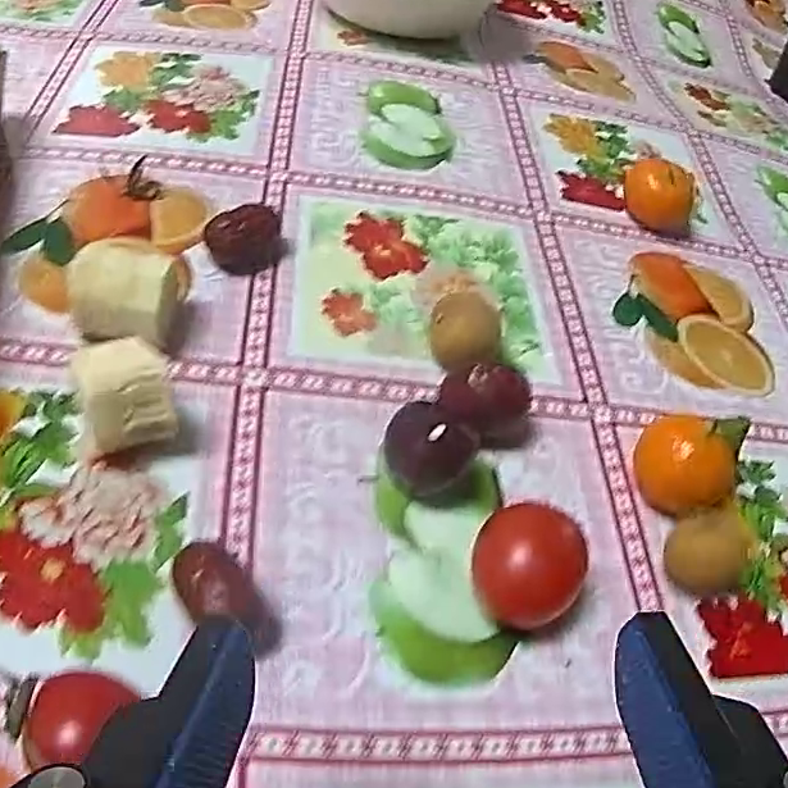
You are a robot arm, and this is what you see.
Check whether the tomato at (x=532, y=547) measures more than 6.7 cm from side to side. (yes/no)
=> No.
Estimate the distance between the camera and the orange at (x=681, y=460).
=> 24.6 cm.
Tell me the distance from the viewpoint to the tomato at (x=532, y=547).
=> 20.7 cm.
